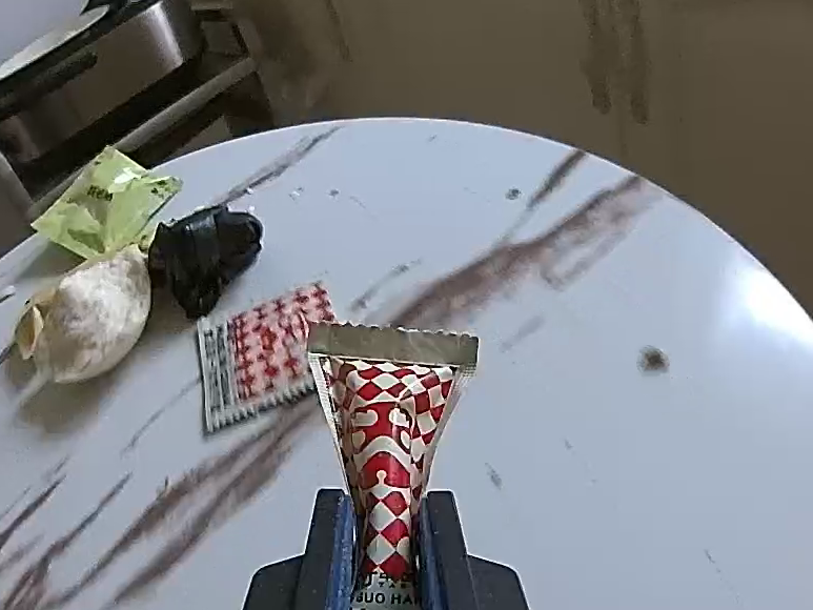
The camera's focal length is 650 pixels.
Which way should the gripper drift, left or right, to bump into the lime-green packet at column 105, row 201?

Left

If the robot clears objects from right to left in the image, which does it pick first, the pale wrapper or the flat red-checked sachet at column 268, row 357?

The flat red-checked sachet

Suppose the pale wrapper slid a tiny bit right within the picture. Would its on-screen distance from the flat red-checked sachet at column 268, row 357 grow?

No

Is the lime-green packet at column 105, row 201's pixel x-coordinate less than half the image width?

Yes

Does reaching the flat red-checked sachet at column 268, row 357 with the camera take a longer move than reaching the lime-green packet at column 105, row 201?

No

